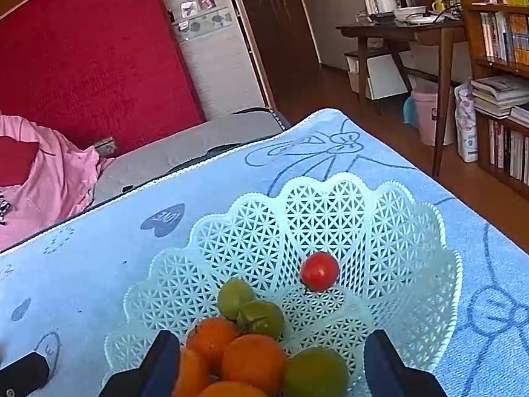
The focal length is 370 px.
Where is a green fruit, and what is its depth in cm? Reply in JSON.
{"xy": [315, 381], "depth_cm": 17.7}
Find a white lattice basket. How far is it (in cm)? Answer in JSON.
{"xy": [399, 282], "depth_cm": 21.9}
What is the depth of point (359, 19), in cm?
251.1
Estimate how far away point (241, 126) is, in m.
1.977
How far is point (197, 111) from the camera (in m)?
2.951
